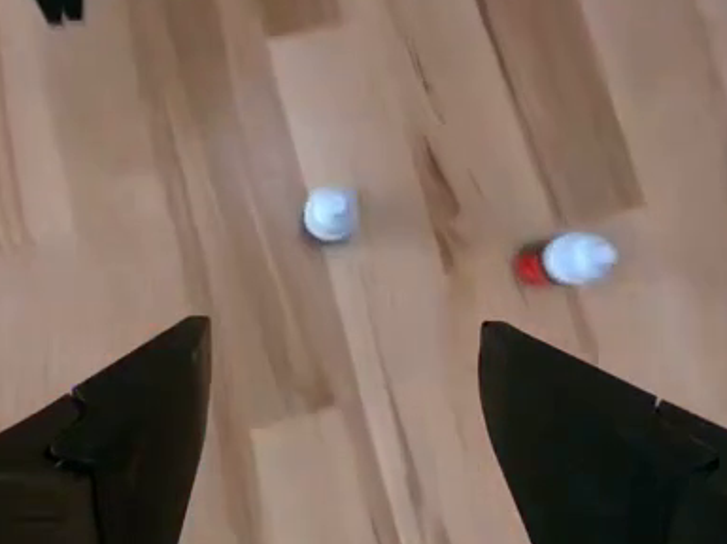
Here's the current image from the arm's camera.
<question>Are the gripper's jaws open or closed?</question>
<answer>Open</answer>
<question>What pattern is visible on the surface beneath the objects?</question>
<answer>The surface has a wood-grain pattern of light and darker brown strips.</answer>
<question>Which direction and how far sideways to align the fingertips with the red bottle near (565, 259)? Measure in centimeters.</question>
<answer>right: 7.9</answer>
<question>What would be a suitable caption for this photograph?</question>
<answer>A black gripper faces two small pale-topped objects, one with a red body, on a wooden surface.</answer>
